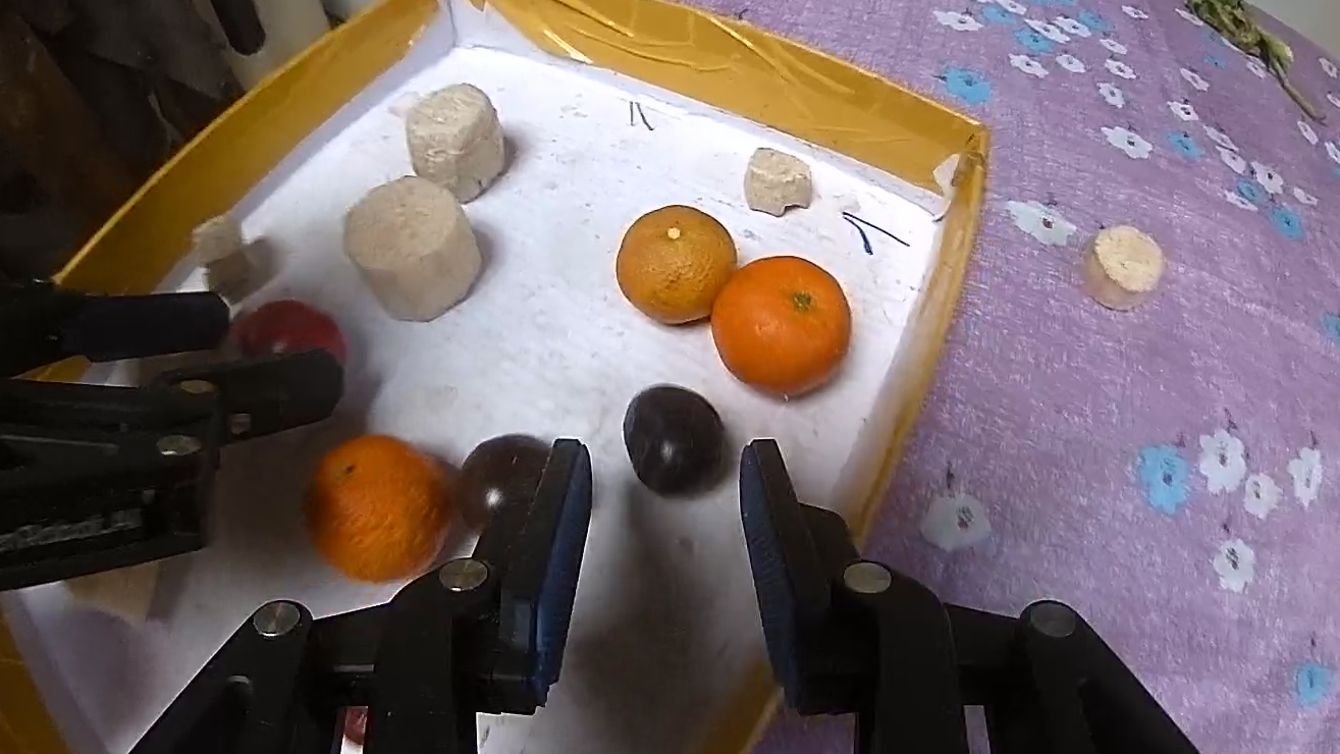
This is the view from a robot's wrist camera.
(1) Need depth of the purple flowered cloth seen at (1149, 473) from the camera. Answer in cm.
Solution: about 13.7 cm
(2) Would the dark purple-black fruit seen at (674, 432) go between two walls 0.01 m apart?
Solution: no
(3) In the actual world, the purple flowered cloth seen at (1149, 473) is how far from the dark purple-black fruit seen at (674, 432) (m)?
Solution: about 0.142 m
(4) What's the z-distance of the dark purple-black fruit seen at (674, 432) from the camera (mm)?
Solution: about 137 mm
